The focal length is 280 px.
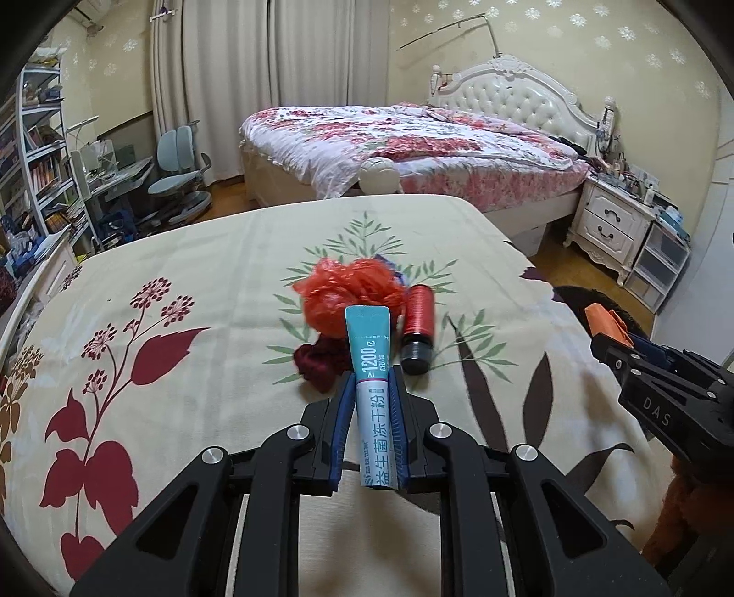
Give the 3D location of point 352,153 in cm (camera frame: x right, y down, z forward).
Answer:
(-4.1, -38.9, 63.1)

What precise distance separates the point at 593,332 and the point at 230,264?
35.4 cm

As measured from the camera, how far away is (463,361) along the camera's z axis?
19.7cm

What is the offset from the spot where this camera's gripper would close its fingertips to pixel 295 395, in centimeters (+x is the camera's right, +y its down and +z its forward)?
(-4.8, 2.2, 4.4)

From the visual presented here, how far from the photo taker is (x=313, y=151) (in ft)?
2.373

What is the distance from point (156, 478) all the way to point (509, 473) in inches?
7.76

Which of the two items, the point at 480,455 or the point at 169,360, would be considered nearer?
the point at 480,455

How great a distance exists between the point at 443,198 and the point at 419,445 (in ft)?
1.404

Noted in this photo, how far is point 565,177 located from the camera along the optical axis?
1118mm

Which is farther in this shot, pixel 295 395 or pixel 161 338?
pixel 161 338

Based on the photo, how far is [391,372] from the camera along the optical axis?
120mm

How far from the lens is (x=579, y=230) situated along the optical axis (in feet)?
4.788

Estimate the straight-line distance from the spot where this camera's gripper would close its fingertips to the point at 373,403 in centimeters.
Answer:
2.1

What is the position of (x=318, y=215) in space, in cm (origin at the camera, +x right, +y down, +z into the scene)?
(-6.8, -12.7, 36.5)

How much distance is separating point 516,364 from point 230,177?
297.7 cm

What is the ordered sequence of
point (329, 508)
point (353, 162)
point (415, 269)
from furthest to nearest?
point (353, 162) > point (415, 269) > point (329, 508)

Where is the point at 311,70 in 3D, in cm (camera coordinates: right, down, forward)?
(-58.3, -240.0, 204.7)

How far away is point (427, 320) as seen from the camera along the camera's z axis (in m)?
0.198

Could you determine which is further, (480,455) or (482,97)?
(482,97)

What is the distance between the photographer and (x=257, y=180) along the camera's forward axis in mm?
1682

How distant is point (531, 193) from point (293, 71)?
2516 millimetres

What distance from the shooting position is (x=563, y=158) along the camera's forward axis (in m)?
1.140

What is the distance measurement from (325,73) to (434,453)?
3249 millimetres

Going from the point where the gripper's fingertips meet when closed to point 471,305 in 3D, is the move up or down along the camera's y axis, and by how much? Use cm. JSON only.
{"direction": "up", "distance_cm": 3.8}

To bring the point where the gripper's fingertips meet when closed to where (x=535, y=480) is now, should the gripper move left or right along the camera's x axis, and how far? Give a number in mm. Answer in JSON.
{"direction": "right", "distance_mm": 42}

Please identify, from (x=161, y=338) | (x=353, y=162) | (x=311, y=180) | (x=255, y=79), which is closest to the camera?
(x=161, y=338)

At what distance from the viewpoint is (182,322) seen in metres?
0.219
